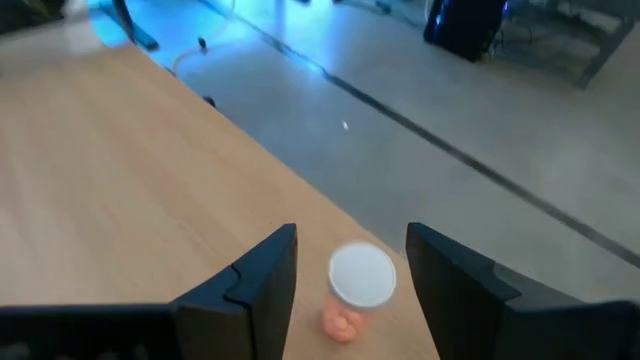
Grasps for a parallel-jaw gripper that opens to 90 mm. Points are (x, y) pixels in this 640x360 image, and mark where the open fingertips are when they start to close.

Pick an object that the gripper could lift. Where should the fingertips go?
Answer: [[301, 276], [400, 329]]

